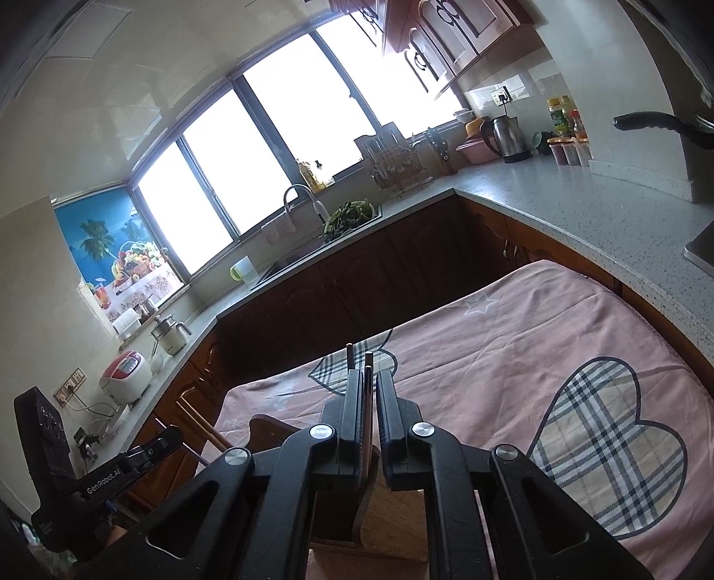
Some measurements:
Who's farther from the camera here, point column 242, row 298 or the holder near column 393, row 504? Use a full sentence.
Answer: Comparing point column 242, row 298 with the holder near column 393, row 504, the object at greater depth is point column 242, row 298.
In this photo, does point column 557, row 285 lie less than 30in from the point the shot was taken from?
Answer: Yes.
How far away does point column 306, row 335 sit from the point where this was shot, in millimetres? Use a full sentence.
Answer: Point column 306, row 335 lies at roughly 1467mm from the camera.
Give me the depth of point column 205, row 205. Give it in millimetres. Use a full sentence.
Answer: The camera is separated from point column 205, row 205 by 1837mm.
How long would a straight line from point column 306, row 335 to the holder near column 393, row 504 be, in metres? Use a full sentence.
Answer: In the real scene, point column 306, row 335 and the holder near column 393, row 504 are separated by 1.356m, point to point.
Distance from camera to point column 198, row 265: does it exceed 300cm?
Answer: No.
